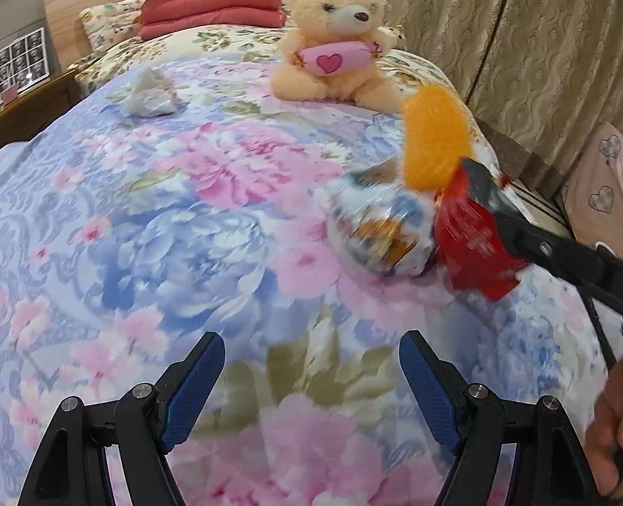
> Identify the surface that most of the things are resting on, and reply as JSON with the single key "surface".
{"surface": "bed with a floral sheet"}
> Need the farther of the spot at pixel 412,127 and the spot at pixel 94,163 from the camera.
The spot at pixel 94,163 is further away.
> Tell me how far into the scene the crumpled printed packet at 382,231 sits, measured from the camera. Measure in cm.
16 cm from the camera.
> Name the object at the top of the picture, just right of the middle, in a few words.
A peach-coloured teddy bear
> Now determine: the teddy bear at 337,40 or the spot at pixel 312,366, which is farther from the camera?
It's the teddy bear at 337,40.
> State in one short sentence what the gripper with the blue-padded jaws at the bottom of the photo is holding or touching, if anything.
The gripper isn't holding anything; its jaws are open and empty.
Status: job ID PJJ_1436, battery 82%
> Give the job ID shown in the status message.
PJJ_1436
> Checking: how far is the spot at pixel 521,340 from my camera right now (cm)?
Estimated at 16 cm.
